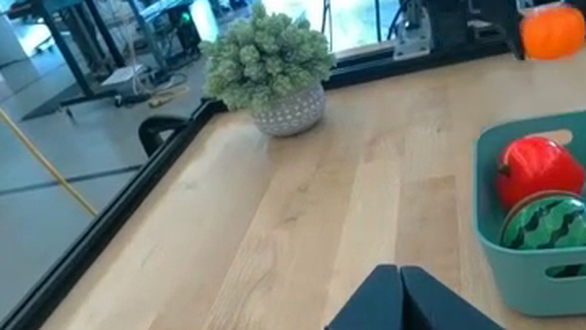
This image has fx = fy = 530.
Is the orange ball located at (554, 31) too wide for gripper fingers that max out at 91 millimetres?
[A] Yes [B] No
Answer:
B
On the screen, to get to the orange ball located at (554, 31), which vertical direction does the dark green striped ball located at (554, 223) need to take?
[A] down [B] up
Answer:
B
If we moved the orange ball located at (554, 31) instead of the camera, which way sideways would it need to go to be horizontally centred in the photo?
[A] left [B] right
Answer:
A
